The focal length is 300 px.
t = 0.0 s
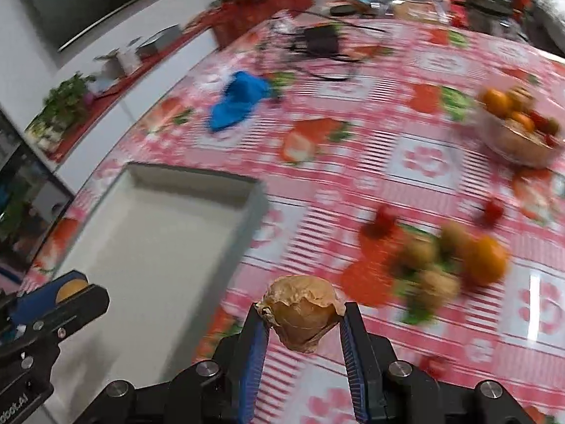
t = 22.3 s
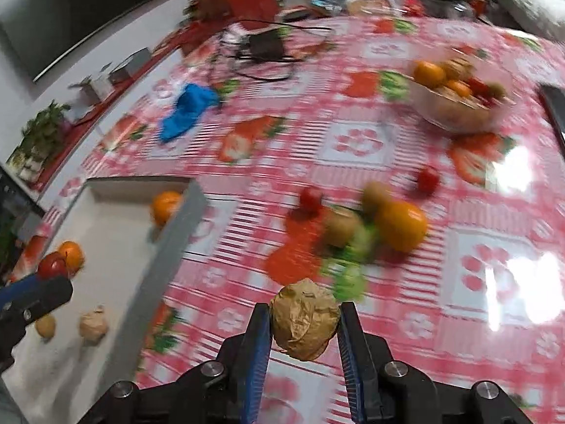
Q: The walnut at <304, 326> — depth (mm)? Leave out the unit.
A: 106
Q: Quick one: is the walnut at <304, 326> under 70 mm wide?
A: yes
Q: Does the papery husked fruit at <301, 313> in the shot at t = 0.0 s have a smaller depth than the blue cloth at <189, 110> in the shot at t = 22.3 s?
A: yes
